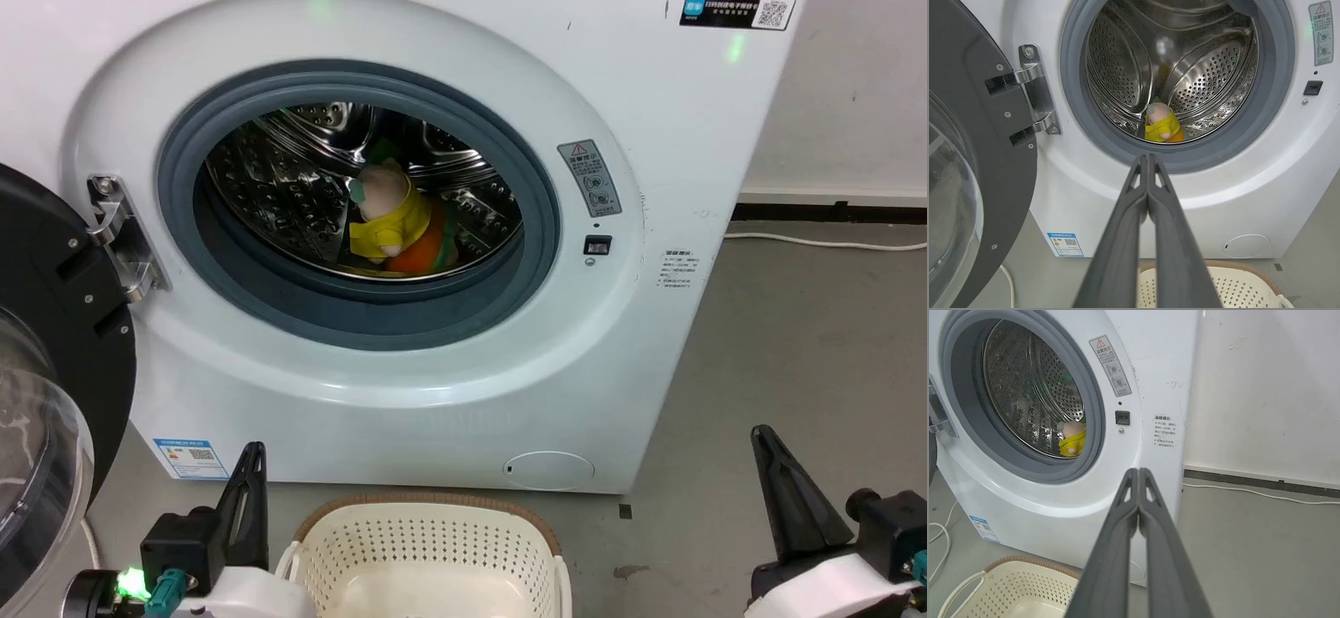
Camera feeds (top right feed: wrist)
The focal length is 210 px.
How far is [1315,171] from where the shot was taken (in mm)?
344

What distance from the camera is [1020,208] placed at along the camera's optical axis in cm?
33.9

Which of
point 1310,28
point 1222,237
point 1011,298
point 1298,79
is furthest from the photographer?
point 1011,298

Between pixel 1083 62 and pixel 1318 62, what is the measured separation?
338mm

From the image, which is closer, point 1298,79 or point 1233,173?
point 1298,79

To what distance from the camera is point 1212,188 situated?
1.365 ft

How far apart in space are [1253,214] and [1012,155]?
0.456 metres

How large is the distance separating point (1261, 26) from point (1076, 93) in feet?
0.932

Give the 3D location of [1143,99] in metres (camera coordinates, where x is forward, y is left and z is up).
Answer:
(0.719, -0.027, 0.188)

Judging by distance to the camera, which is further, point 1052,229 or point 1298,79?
point 1052,229

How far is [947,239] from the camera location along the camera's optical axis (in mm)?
273

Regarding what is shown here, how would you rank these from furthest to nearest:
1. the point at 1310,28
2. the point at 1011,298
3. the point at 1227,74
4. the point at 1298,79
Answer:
1. the point at 1227,74
2. the point at 1011,298
3. the point at 1298,79
4. the point at 1310,28

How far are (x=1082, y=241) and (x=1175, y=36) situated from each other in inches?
24.63

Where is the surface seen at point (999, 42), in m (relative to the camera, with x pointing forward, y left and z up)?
(0.279, 0.178, 0.147)

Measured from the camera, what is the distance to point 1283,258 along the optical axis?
548 mm

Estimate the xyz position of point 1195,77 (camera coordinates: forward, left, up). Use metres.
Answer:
(0.661, -0.198, 0.250)

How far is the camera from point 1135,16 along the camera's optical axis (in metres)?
0.587

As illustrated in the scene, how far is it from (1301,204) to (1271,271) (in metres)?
0.250

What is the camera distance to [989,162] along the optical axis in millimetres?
278

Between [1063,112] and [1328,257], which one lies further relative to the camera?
[1328,257]

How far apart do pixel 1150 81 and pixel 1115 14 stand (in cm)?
21.8

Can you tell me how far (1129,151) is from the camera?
1.314ft

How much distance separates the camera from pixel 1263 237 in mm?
471
